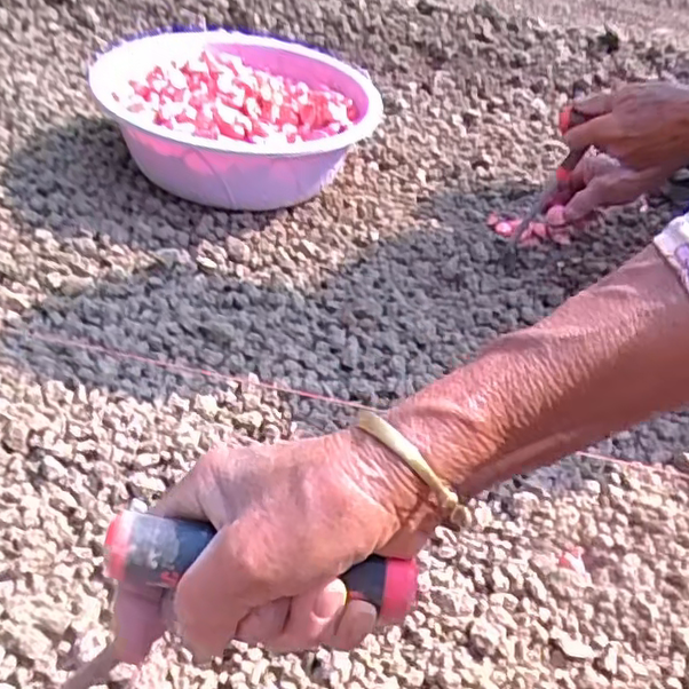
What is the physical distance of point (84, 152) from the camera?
3.402 feet

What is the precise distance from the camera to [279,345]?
0.751m

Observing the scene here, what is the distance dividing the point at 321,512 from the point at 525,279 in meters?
0.716

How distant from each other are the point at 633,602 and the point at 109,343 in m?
0.525

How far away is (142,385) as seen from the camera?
0.689 metres

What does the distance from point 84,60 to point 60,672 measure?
1.187 meters

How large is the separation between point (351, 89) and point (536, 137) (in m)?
0.409

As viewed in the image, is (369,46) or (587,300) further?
(369,46)

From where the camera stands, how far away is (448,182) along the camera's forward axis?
3.654ft

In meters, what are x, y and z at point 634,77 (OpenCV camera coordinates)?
(0.574, -0.529, 1.429)

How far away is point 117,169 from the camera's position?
1.000m

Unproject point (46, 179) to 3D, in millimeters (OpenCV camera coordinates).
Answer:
(-402, -223, 974)

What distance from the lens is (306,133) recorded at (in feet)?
3.060

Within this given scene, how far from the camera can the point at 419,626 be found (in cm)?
52.4

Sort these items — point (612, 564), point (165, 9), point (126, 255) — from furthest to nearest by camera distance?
point (165, 9) → point (126, 255) → point (612, 564)

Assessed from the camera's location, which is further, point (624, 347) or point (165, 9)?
point (165, 9)

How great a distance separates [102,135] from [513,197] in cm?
62.1

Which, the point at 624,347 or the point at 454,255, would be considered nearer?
the point at 624,347

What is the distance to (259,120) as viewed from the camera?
96.1cm

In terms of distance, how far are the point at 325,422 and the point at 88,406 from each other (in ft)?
0.713

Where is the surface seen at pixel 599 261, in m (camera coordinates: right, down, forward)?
(0.344, -0.112, 0.977)

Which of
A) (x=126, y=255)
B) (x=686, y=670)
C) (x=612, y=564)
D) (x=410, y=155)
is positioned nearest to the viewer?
(x=686, y=670)

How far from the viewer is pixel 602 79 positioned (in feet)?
4.698
